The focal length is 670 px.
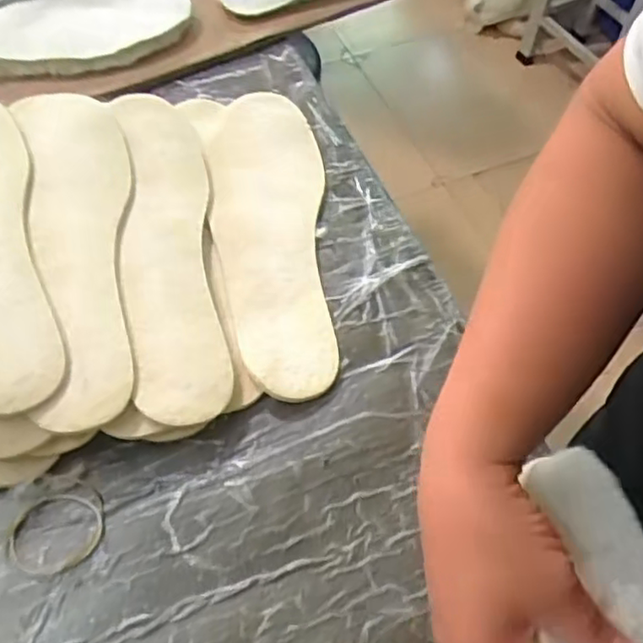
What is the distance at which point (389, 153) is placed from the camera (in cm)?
161.0

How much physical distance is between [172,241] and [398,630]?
283mm

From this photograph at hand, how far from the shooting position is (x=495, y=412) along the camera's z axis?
301 mm

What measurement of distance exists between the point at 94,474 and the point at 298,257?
0.651 feet

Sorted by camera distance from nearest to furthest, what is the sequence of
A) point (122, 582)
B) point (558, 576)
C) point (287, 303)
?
point (558, 576) < point (122, 582) < point (287, 303)

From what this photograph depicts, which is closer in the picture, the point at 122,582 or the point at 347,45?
the point at 122,582

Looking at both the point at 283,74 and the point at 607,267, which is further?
the point at 283,74

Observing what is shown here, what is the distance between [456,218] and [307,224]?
3.885 ft

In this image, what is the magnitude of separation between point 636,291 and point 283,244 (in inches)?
9.92

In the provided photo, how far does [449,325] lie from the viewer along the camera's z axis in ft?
1.507

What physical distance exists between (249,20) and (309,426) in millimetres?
388

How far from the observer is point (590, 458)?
0.378m

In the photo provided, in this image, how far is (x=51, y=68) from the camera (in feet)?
1.819

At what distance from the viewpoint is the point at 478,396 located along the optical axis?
30.4cm

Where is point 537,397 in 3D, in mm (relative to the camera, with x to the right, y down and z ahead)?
(98, 35, 303)

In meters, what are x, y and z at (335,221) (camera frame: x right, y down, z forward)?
(0.011, -0.075, 0.506)

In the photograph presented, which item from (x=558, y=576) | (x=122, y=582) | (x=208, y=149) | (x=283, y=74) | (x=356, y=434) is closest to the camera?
(x=558, y=576)

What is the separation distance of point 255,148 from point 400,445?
10.25 inches

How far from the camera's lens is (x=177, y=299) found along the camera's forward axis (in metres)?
0.437

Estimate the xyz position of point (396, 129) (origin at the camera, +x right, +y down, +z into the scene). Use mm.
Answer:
(189, -485, 1692)

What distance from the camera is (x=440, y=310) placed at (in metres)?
0.467

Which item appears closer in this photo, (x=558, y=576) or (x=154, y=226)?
(x=558, y=576)

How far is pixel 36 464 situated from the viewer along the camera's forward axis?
0.393 metres
